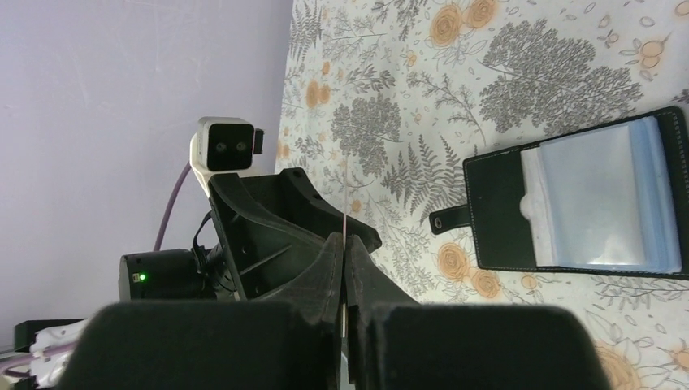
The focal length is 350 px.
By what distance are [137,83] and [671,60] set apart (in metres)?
0.67

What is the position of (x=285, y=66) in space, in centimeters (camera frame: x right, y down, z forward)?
(-12.6, -26.8, 70.8)

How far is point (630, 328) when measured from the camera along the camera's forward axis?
0.24 meters

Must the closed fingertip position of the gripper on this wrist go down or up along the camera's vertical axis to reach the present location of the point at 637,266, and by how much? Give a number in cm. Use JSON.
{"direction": "down", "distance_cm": 2.4}

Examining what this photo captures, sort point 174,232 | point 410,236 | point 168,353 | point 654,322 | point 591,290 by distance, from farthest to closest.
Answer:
point 174,232 > point 410,236 > point 591,290 > point 654,322 > point 168,353

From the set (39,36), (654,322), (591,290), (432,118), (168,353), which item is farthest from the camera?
(39,36)

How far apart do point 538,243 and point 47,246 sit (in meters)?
0.75

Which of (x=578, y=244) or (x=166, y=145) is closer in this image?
(x=578, y=244)

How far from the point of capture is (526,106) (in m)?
0.29

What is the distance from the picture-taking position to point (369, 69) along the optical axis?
0.45 metres

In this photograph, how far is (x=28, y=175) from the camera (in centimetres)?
55.1

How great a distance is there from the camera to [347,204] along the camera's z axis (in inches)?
20.17

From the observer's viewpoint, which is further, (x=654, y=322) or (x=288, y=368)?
(x=654, y=322)

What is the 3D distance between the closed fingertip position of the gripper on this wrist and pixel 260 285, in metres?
0.12

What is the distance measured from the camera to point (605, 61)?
23.8 cm

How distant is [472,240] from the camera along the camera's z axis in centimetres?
33.8

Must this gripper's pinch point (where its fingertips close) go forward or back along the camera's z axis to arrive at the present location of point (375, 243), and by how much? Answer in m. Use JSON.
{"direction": "forward", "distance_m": 0.080}

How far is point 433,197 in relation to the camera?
375mm

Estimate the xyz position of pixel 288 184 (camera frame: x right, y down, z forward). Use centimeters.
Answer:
(-5.0, -1.2, 29.5)

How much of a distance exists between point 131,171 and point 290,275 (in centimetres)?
54.5

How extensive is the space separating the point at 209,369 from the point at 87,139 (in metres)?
0.70

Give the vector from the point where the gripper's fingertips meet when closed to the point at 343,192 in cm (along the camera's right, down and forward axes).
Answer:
(-0.6, -2.8, 37.0)

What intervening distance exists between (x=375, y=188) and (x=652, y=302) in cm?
29.3

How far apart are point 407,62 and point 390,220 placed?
0.18 metres

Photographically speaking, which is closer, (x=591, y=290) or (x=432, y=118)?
(x=591, y=290)

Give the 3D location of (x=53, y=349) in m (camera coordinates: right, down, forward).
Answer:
(-0.325, 0.166, 0.383)

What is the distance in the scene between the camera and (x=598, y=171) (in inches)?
9.34
